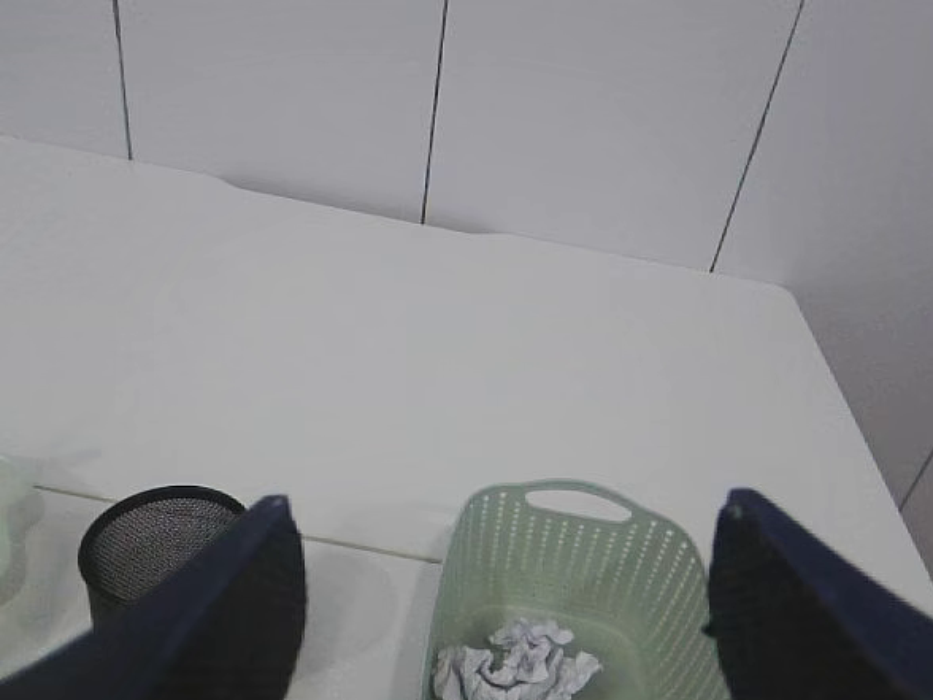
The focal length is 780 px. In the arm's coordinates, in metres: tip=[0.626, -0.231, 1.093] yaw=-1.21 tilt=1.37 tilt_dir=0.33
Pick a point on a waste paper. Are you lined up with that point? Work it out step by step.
Waste paper: at (518, 680)
Where the gripper would land if it went straight down: below the picture
Gap right in the picture ~ 0.061 m
Gap up in the picture ~ 0.159 m
Picture right, in the arm's axes = (cos(yaw), sin(yaw)) = (cos(-1.21), sin(-1.21)) = (0.353, -0.936)
Picture up, in the arm's axes = (-sin(yaw), cos(yaw)) = (0.936, 0.353)
Move = gap right * picture right + gap up * picture up = 0.061 * (0.353, -0.936) + 0.159 * (0.936, 0.353) = (0.170, -0.001) m
Goal = tip + move = (0.626, -0.231) + (0.170, -0.001) = (0.796, -0.232) m
Distance to move = sqrt(0.170**2 + (-0.001)**2) = 0.170 m
Lined up (within 0.02 m)? 0.170 >= 0.02, so no
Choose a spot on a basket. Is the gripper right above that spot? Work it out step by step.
Basket: at (637, 556)
Where the gripper would land if it went straight down: below the picture
Gap right in the picture ~ 0.140 m
Gap up in the picture ~ 0.243 m
Picture right, in the arm's axes = (cos(yaw), sin(yaw)) = (cos(-1.21), sin(-1.21)) = (0.353, -0.936)
Picture up, in the arm's axes = (-sin(yaw), cos(yaw)) = (0.936, 0.353)
Move = gap right * picture right + gap up * picture up = 0.140 * (0.353, -0.936) + 0.243 * (0.936, 0.353) = (0.277, -0.045) m
Goal = tip + move = (0.626, -0.231) + (0.277, -0.045) = (0.903, -0.276) m
Distance to move = sqrt(0.277**2 + (-0.045)**2) = 0.281 m
Lined up (within 0.02 m)? 0.281 >= 0.02, so no
